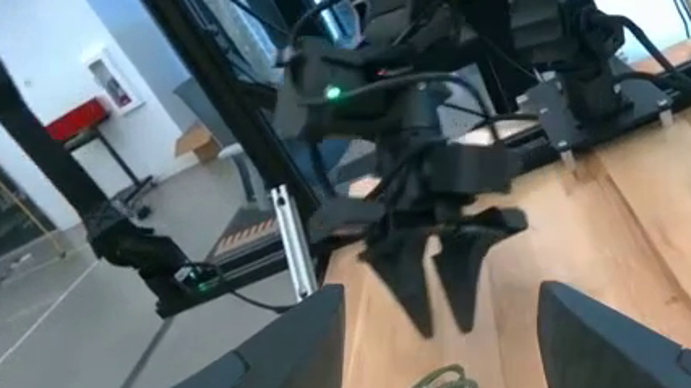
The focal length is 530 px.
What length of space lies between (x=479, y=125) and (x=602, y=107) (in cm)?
23.0

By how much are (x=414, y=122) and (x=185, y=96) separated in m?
2.347

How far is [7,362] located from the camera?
11.957 feet

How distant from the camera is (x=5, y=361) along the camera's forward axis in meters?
3.664

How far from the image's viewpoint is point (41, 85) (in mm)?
5342

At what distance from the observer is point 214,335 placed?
8.154ft

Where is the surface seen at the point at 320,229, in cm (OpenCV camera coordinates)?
(-1.6, 2.5, 36.8)

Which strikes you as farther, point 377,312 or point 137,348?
point 137,348

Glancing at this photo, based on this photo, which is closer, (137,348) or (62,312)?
(137,348)

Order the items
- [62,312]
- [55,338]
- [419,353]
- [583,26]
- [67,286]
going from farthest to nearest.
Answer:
[67,286] → [62,312] → [55,338] → [583,26] → [419,353]

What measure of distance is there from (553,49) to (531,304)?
0.266 metres

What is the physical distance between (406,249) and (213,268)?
1.511 ft

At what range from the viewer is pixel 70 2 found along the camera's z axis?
5.139 m

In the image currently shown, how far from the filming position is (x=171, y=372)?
7.888 ft

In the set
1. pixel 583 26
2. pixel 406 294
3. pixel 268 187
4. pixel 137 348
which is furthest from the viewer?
pixel 137 348

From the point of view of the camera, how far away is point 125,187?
563.3cm

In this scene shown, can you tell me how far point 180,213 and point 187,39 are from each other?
404.3 cm

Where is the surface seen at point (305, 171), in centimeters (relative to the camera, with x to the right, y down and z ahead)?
(-4.6, -2.7, 64.6)

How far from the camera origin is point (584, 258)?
0.422m

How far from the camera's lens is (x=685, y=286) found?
34.6 centimetres

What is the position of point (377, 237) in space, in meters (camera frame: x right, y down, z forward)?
(0.024, 0.032, 0.380)

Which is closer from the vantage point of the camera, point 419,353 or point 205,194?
point 419,353

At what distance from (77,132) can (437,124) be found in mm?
5745
